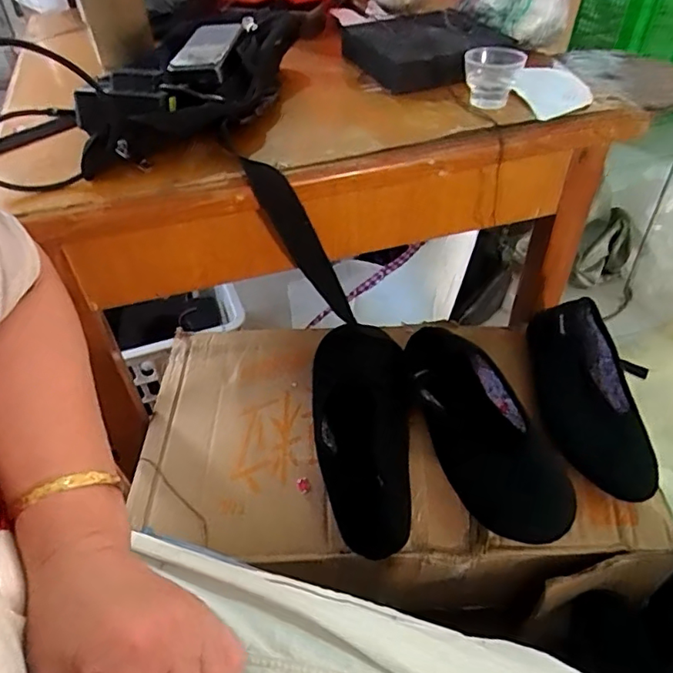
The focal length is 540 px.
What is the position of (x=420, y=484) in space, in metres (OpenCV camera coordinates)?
(0.087, 0.152, 0.557)

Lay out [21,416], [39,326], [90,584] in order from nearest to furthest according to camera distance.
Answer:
1. [90,584]
2. [21,416]
3. [39,326]

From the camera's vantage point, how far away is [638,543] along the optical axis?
1.726 ft

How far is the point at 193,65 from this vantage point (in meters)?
0.514

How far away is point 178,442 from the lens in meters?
0.614

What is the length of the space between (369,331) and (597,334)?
263 millimetres

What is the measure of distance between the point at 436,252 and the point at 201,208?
2.030 feet

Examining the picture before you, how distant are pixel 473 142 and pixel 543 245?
20.7 centimetres

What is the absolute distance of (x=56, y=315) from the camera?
1.156ft

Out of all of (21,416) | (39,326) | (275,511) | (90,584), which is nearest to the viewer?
(90,584)

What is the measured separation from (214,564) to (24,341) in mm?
189

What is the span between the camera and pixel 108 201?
0.445m

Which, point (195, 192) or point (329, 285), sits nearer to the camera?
point (195, 192)

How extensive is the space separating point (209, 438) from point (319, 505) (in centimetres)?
14.9

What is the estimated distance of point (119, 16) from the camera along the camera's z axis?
2.115 ft

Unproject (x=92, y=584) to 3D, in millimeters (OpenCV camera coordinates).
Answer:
(-119, 121, 264)

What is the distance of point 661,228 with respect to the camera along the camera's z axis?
3.574ft

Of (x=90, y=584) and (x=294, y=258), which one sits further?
(x=294, y=258)

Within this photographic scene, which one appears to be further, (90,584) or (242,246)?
(242,246)

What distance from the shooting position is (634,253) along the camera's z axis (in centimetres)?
109.9

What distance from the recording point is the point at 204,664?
0.262 metres

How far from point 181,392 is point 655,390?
0.842 m

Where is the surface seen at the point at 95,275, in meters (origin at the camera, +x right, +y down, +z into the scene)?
(-0.223, -0.057, 0.501)
